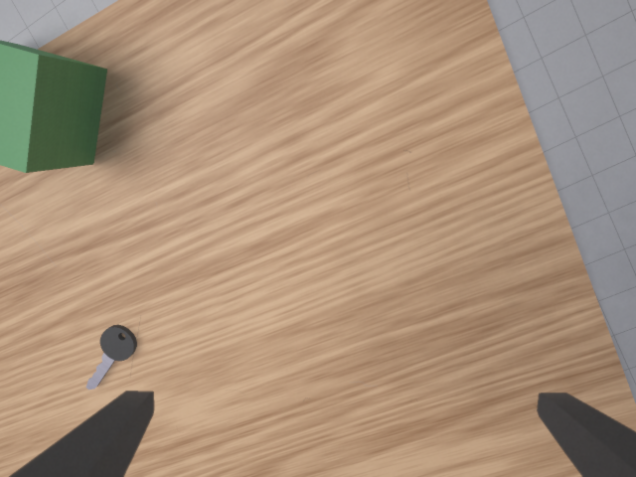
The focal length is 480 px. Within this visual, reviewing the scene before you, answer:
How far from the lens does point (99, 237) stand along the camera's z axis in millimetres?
235

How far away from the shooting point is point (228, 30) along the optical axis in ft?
0.67

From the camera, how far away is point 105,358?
247mm

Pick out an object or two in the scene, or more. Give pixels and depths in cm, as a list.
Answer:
- key (112, 351): 24.5 cm
- cube (11, 102): 17.9 cm

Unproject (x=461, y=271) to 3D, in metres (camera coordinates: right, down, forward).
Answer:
(0.063, 0.015, 0.213)

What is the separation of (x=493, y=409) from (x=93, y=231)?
0.21 meters

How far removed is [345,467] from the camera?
9.60 inches

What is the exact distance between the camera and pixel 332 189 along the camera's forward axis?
0.21 metres

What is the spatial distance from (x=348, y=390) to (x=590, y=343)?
11.0cm

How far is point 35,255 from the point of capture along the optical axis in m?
0.24

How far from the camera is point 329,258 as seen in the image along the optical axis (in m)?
0.22

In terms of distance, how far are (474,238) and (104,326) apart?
186 mm

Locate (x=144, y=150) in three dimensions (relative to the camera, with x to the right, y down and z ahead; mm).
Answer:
(-80, -41, 222)

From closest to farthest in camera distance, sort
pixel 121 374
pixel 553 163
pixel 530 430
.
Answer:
pixel 553 163 < pixel 530 430 < pixel 121 374

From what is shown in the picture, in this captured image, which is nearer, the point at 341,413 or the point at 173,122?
the point at 173,122

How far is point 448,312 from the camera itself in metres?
0.22

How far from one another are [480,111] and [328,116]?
2.45 inches

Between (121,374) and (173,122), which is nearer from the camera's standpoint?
(173,122)
